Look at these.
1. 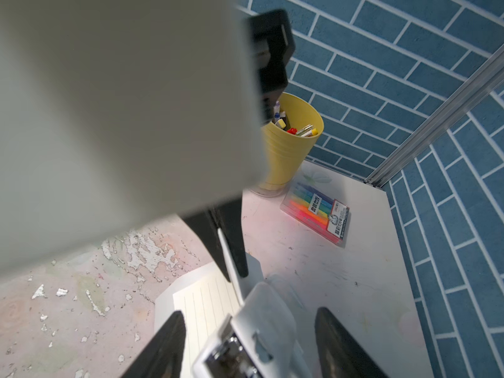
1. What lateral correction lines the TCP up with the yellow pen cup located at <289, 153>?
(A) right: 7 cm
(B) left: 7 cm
A
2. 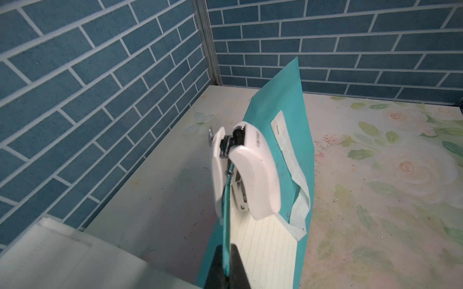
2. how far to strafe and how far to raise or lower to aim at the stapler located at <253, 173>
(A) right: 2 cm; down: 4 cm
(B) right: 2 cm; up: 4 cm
B
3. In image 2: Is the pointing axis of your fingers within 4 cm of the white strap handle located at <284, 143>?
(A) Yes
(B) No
B
